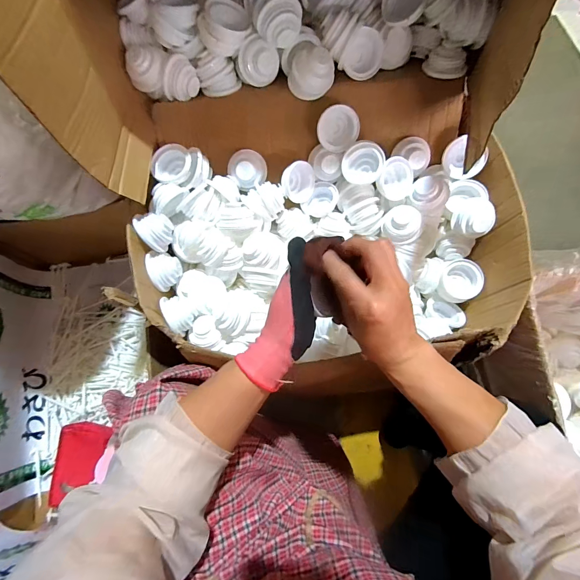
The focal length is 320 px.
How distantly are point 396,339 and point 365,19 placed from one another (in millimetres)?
575

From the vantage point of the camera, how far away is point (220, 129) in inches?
23.42

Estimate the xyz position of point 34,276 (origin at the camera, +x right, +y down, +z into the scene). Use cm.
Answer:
(-66.3, -3.4, 82.0)

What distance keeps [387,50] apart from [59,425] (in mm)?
1055

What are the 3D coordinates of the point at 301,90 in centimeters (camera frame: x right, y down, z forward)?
(2.0, -33.8, 53.4)

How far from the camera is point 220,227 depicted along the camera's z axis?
0.562 metres

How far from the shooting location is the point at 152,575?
0.833 feet

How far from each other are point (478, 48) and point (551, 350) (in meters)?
0.666

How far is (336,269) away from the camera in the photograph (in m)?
0.294

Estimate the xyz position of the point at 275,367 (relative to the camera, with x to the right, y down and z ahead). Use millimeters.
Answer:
(-15, 78, 318)

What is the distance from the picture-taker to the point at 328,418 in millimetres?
807

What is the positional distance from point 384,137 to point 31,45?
1.714 feet

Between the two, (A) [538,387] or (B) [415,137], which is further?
(B) [415,137]

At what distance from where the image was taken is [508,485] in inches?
10.55

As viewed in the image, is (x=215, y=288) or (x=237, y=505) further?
(x=215, y=288)

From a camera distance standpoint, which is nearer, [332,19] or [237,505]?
[237,505]

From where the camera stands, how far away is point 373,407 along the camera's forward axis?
2.566 ft

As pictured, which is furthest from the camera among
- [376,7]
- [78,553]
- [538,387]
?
[376,7]

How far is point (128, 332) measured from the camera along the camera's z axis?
2.665 ft

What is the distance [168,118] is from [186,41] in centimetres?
12.6

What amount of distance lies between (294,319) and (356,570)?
23.7 cm

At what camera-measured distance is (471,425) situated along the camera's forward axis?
291 mm

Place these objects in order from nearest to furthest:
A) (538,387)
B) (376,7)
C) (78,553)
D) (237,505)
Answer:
(78,553), (237,505), (538,387), (376,7)
